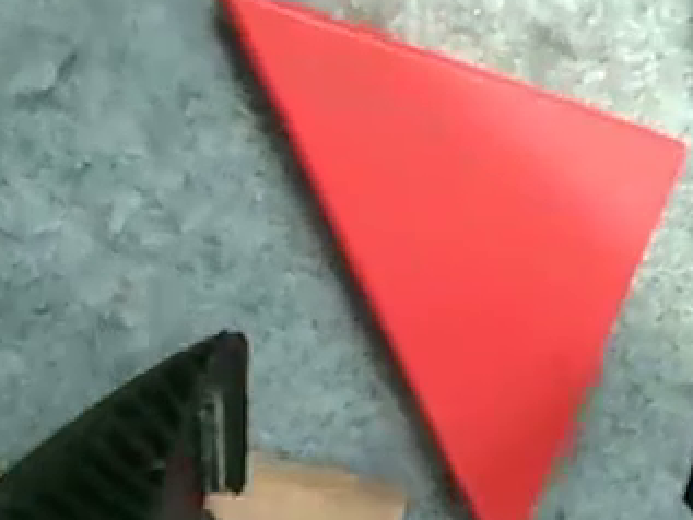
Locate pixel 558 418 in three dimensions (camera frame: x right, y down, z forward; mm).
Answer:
(31, 23, 150)

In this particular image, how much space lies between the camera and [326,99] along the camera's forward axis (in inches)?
5.18

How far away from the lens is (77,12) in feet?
0.433

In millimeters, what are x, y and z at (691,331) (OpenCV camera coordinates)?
(54, 11, 157)

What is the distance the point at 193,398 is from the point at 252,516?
1.63 inches

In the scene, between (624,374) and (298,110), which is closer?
(298,110)

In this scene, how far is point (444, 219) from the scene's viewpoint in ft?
0.455

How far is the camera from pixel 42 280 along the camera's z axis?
143 millimetres

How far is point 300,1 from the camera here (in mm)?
135

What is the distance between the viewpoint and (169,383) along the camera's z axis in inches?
4.52

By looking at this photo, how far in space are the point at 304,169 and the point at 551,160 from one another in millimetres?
35

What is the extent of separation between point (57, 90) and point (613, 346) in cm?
9.2

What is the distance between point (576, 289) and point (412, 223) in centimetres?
2.6

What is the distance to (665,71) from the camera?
0.470 feet

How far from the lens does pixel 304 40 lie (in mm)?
129

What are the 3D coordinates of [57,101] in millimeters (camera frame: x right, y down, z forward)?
(-40, -22, 135)

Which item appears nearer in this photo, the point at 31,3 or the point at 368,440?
the point at 31,3

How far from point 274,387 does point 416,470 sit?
0.027 meters

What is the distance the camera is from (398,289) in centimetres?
14.1

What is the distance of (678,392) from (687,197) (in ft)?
0.104

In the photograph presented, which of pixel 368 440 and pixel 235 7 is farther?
pixel 368 440
